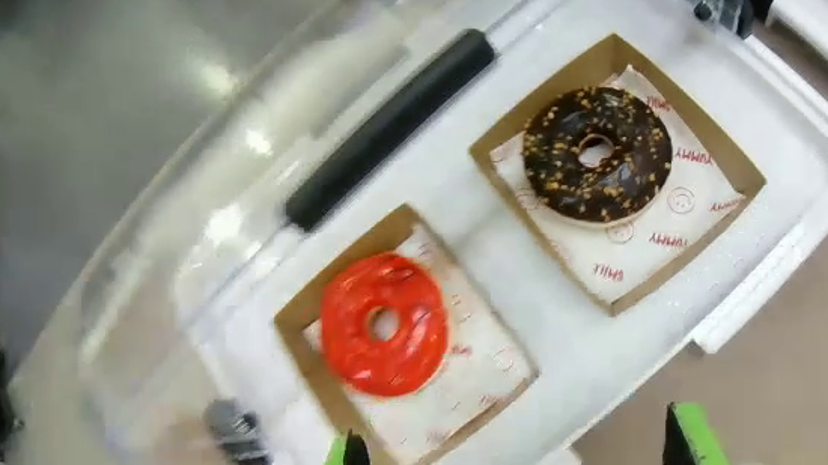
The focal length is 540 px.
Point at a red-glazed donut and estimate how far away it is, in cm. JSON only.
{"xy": [387, 369], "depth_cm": 33.2}
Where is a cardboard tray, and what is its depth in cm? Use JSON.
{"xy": [608, 57], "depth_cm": 34.1}
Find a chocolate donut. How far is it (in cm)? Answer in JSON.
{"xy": [611, 190], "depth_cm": 30.7}
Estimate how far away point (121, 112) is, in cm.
181.5
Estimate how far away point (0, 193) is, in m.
2.03
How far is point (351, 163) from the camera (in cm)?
17.5
